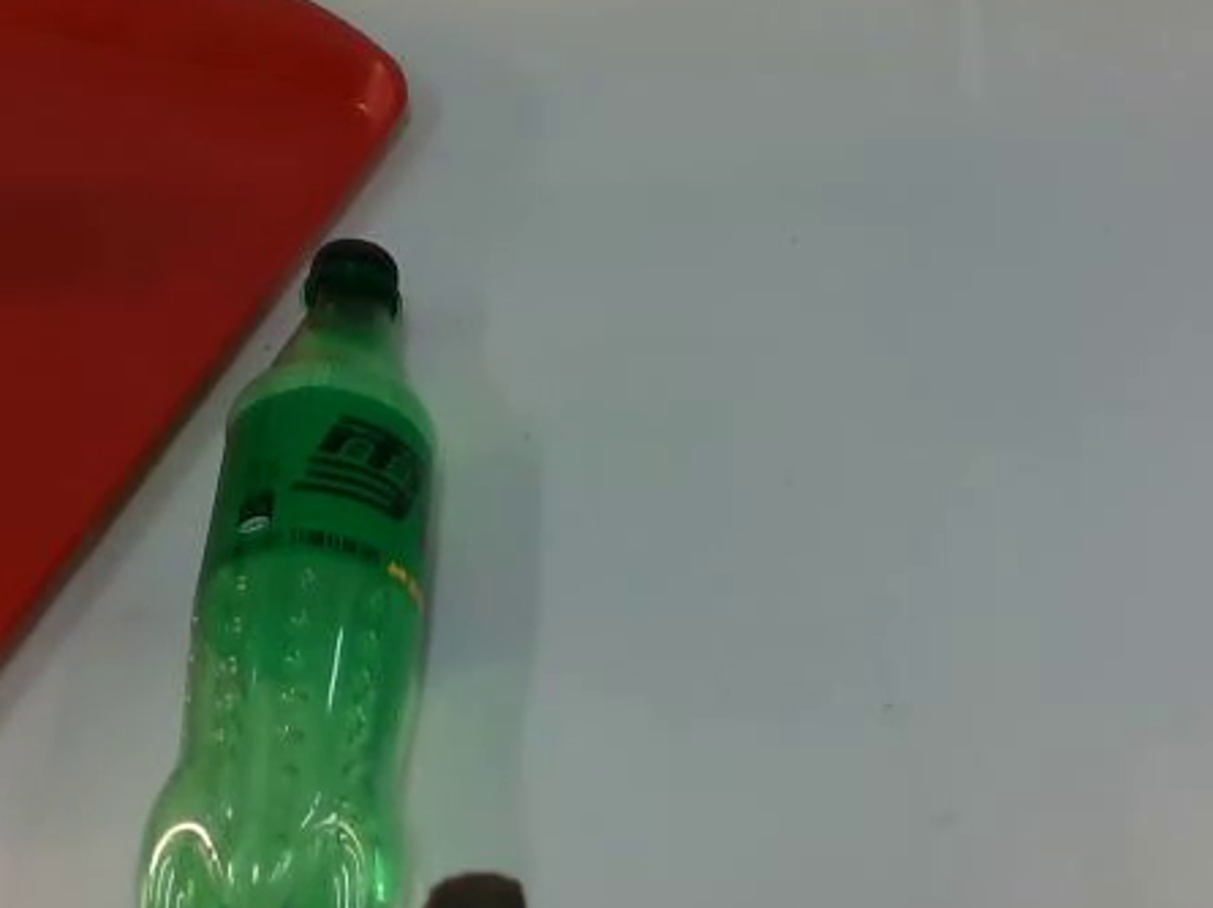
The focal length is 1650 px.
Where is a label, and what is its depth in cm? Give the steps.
Position in the image: (327, 474)
Endpoints: (222, 474), (429, 505)
Apparent size = √((429 − 222)² + (505 − 474)²) = 209 px
Real size ≈ 5.8 cm
Distance = focal length × real size ÷ apparent size = 1650 × 5.8 ÷ 209 = 45.8 cm
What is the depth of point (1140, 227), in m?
0.59
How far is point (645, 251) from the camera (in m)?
0.59
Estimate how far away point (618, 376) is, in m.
0.55
